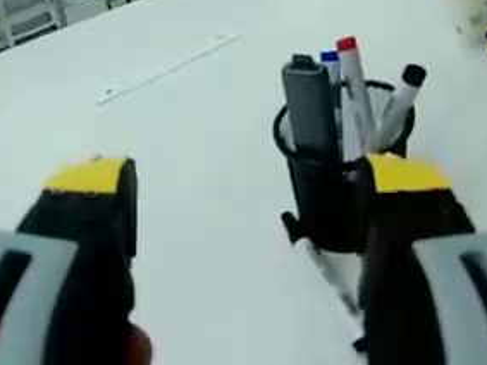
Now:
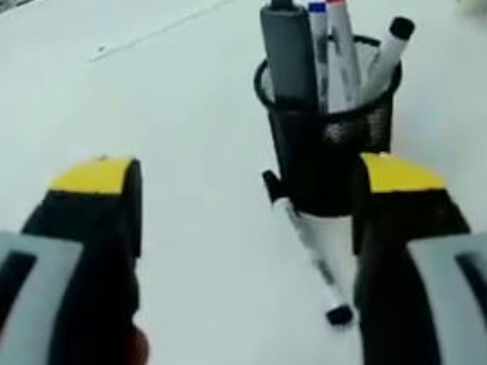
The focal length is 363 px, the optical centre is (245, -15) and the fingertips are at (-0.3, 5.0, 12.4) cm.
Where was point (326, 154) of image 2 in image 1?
[345, 196]
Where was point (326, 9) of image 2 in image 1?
[338, 58]
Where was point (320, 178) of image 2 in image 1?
[338, 215]
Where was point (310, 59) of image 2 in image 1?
[329, 111]
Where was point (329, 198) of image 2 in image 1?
[347, 233]
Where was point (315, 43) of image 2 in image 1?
[333, 95]
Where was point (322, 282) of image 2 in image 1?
[346, 313]
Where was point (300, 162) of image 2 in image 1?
[318, 204]
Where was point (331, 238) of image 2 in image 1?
[351, 271]
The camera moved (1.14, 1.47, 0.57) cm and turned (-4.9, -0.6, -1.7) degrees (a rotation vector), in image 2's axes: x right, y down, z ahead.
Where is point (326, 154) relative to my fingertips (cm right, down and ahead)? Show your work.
Match in image 1: (345, 196)
Lens distortion: too large to triangulate
Depth by eye ≈ 18.2 cm
Right of the camera ≈ 4.4 cm
Down from the camera ≈ 9.3 cm
From the fingertips = (right, down, depth) − fingertips = (4.4, 9.3, 18.2) − (-0.3, 5.0, 12.4) = (4.7, 4.3, 5.8) cm
Is that point where the fingertips would close? no
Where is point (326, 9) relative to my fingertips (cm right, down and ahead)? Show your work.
Match in image 1: (338, 58)
Lens distortion: too large to triangulate
Depth by eye ≈ 23.6 cm
Right of the camera = (x − centre x) × depth ÷ focal length = (326 − 245) × 23.6 ÷ 363 = 5.3 cm
Down from the camera = (y − centre y) × depth ÷ focal length = (9 − (-15)) × 23.6 ÷ 363 = 1.6 cm
From the fingertips = (right, down, depth) − fingertips = (5.3, 1.6, 23.6) − (-0.3, 5.0, 12.4) = (5.6, -3.4, 11.2) cm
Is that point where the fingertips would close? no
